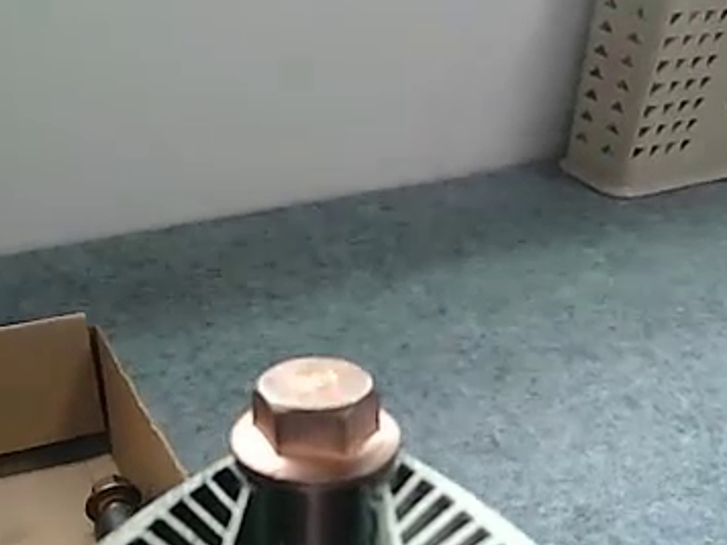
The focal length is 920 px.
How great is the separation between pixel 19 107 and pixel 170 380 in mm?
166

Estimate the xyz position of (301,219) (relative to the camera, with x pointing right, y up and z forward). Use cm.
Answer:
(-3.9, 3.3, 58.0)

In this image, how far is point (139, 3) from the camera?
480 mm

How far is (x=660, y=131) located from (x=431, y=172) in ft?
0.53

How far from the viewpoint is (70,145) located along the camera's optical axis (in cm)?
49.4

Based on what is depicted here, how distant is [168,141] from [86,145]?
0.05m

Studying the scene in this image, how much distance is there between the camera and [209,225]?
560 millimetres

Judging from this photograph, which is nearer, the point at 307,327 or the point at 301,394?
the point at 301,394

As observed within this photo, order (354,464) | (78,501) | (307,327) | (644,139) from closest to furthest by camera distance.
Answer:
(354,464)
(78,501)
(307,327)
(644,139)

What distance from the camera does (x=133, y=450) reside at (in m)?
0.34

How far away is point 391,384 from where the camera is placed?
0.44 metres

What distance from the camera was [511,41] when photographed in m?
0.64

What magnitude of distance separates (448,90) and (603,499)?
0.33m

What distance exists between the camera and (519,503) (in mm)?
376

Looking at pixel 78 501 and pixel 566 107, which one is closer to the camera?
pixel 78 501

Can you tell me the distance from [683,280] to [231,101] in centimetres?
29.1

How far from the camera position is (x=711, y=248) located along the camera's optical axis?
612 mm

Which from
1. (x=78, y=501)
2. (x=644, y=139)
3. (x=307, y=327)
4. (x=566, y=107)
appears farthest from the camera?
(x=566, y=107)

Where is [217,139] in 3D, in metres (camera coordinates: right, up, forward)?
(-0.086, 0.078, 0.543)

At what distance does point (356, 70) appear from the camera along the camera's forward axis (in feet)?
1.89

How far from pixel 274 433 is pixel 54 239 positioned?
0.43 meters

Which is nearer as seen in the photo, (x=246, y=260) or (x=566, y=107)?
(x=246, y=260)

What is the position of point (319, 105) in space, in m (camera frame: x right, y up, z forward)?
(-0.027, 0.103, 0.572)
